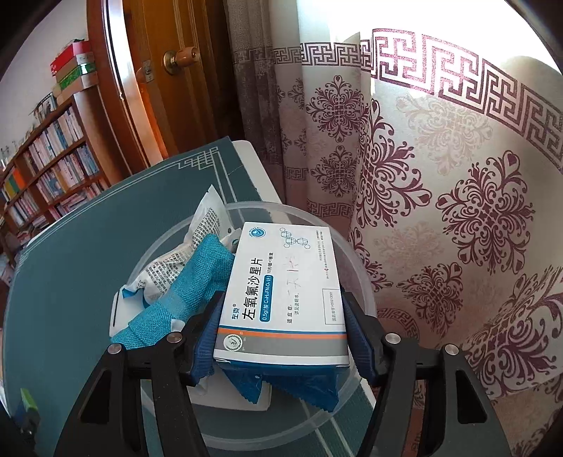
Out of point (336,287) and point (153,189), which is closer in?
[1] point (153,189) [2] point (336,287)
2
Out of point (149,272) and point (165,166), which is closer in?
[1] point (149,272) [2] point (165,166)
1
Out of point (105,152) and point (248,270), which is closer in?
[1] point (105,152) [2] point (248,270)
2
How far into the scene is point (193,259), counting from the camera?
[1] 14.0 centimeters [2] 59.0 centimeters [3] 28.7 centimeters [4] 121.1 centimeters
1
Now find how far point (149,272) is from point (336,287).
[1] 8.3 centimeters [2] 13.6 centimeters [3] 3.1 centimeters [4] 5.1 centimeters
2
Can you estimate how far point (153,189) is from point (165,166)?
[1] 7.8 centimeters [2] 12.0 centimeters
1
